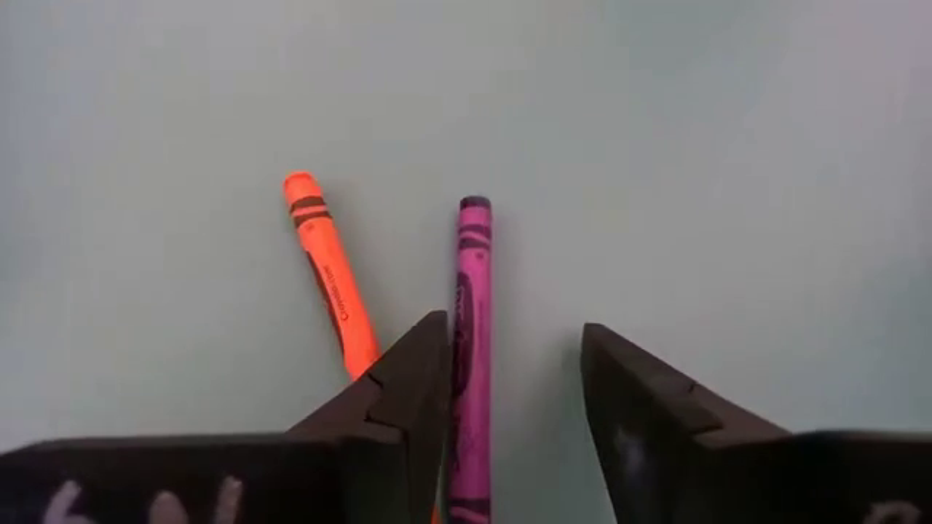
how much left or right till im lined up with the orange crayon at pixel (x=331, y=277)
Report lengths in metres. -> 0.042 metres to the left.
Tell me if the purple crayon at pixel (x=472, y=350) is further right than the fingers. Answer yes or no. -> No.
